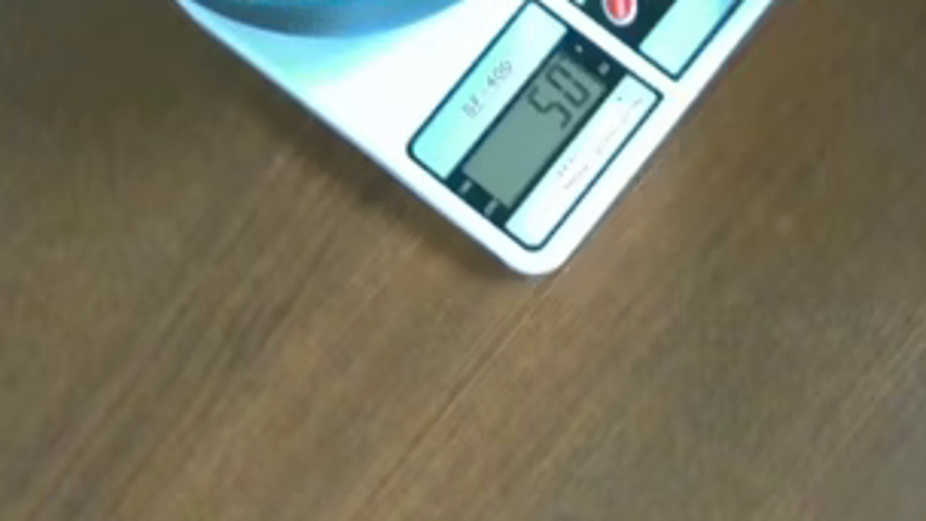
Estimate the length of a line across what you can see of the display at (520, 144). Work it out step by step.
True span: about 5.0 cm
Endpoints: (485, 187), (583, 71)
Apparent span = sqrt((583 - 485)^2 + (187 - 71)^2) = 152 px
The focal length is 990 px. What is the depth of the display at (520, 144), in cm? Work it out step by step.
Depth = focal length * true span / apparent span = 990 * 5.0 / 152 = 32.6 cm
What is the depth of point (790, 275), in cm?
32.0
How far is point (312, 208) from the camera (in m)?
0.34
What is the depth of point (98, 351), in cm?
34.3
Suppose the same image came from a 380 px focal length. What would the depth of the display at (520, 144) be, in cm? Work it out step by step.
Depth = focal length * true span / apparent span = 380 * 5.0 / 152 = 12.5 cm
